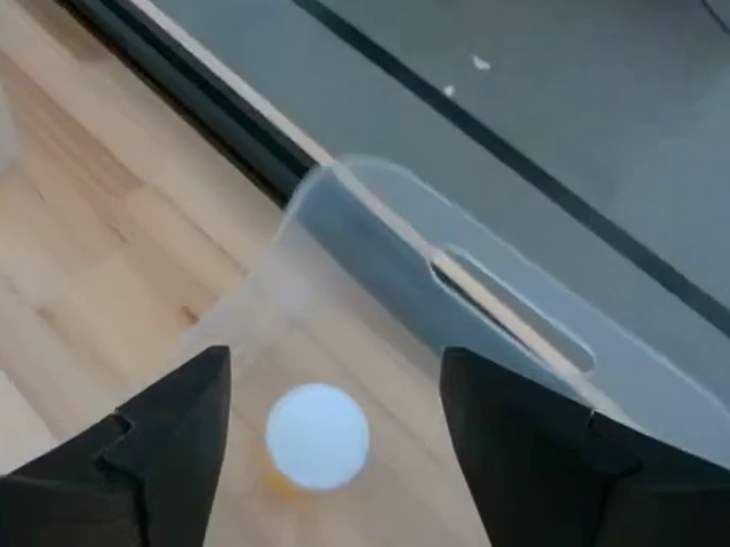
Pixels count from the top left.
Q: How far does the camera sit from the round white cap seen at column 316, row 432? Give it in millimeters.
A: About 124 millimeters.
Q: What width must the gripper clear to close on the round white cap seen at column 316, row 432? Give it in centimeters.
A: My estimate is 2.5 centimeters.
